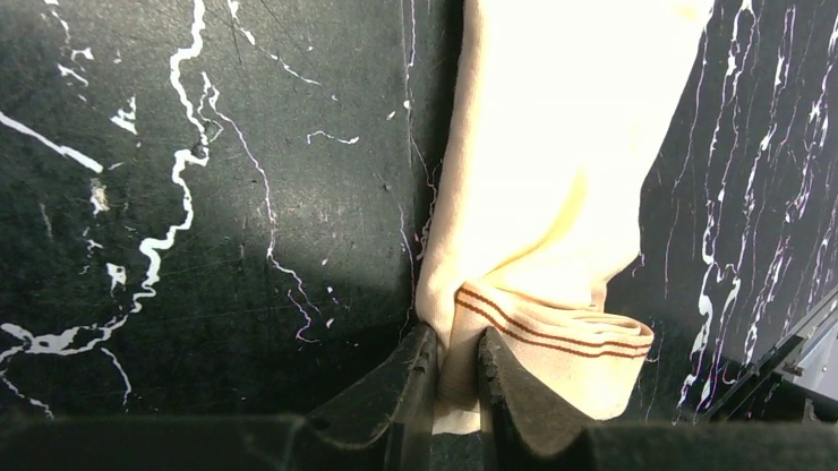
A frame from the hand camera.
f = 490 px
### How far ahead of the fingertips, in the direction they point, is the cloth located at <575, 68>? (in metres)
approximately 0.063 m

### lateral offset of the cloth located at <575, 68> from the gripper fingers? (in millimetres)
right: 37 mm

